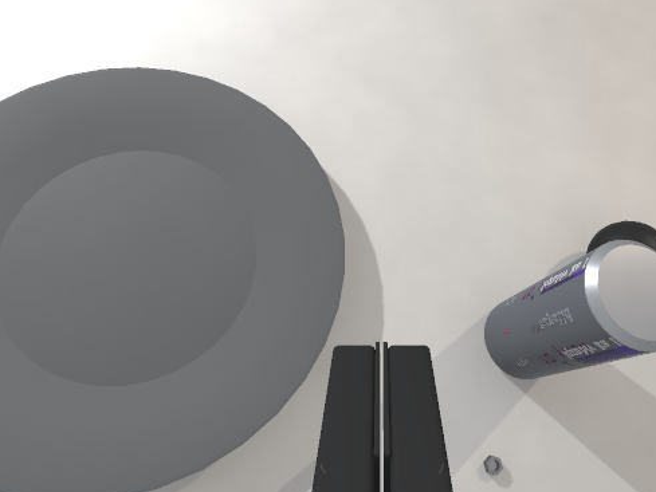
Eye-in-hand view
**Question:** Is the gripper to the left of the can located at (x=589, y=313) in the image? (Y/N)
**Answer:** Y

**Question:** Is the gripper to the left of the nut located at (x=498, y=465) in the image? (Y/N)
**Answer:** Y

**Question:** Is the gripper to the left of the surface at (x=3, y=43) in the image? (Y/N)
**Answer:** N

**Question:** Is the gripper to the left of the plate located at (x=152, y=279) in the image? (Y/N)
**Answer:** N

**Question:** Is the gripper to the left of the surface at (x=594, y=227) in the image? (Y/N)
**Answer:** Y

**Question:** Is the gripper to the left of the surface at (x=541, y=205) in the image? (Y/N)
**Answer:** Y

